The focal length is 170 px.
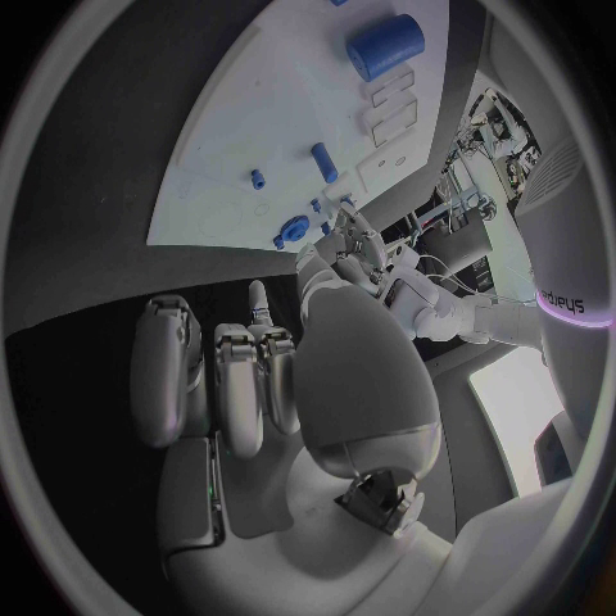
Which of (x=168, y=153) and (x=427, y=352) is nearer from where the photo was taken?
(x=168, y=153)

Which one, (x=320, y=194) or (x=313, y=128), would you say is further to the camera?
(x=320, y=194)

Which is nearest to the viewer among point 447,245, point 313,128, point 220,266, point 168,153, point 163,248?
point 168,153

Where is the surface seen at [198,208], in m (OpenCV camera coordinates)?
(-0.124, -0.093, 0.169)

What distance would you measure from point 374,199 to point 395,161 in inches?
5.72

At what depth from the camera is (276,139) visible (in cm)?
13.1

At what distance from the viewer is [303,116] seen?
0.395 ft

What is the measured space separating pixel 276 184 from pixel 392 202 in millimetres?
413

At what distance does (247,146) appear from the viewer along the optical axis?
124 mm

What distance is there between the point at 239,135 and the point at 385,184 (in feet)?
1.071

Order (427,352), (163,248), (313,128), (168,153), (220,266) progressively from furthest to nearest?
1. (427,352)
2. (220,266)
3. (163,248)
4. (313,128)
5. (168,153)

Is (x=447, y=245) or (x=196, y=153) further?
(x=447, y=245)

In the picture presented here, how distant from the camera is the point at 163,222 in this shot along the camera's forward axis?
15.3 cm

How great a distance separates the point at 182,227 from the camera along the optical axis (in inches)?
7.07

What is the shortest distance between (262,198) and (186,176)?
0.106 meters

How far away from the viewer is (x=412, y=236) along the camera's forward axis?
4.233 ft

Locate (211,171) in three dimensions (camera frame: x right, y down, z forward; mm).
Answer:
(-84, -99, 126)

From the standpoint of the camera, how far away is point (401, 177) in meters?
0.309

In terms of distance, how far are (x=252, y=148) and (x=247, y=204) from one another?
0.288 feet

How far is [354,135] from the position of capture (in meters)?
0.173

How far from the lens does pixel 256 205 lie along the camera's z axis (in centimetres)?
22.3

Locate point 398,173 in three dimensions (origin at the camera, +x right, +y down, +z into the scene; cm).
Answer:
(19.9, -22.3, 28.8)

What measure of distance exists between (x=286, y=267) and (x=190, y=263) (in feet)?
1.064
